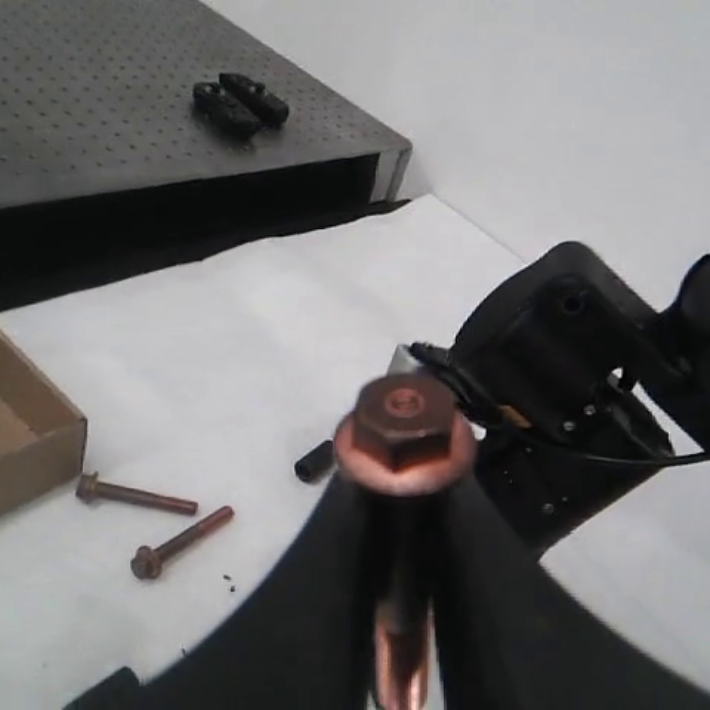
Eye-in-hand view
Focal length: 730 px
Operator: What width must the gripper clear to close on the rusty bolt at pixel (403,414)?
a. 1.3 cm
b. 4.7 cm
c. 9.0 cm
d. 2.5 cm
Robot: a
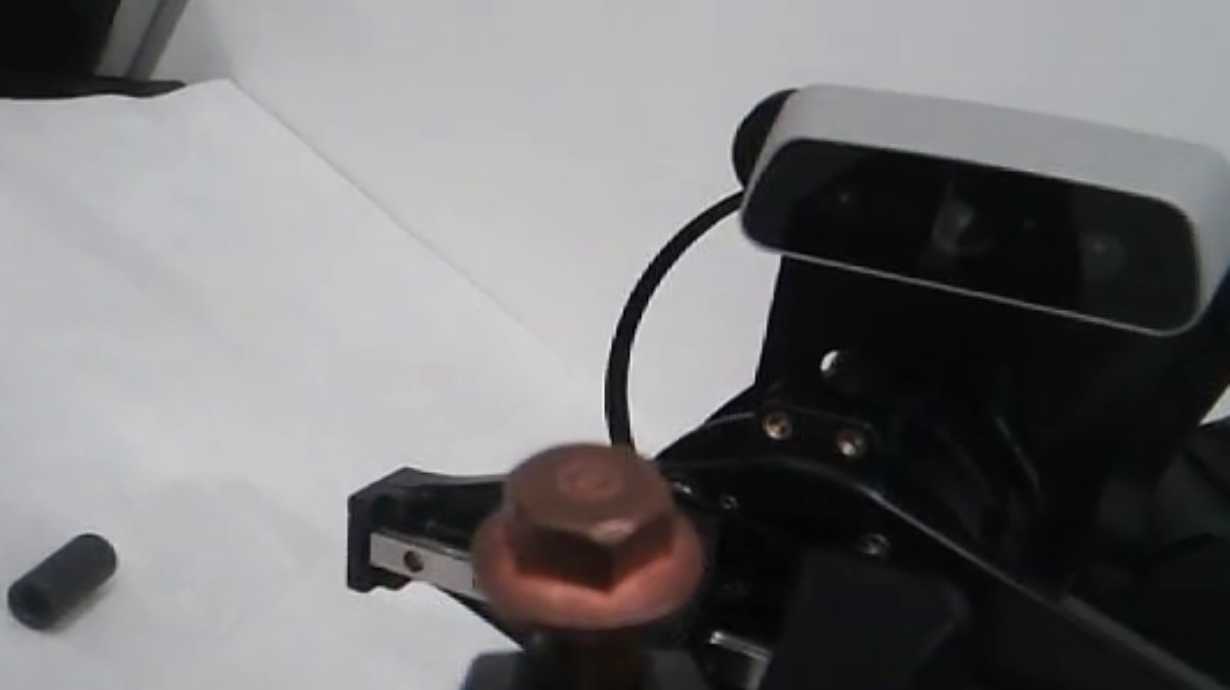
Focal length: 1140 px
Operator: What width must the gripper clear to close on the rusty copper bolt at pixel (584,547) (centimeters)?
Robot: 1.9 cm
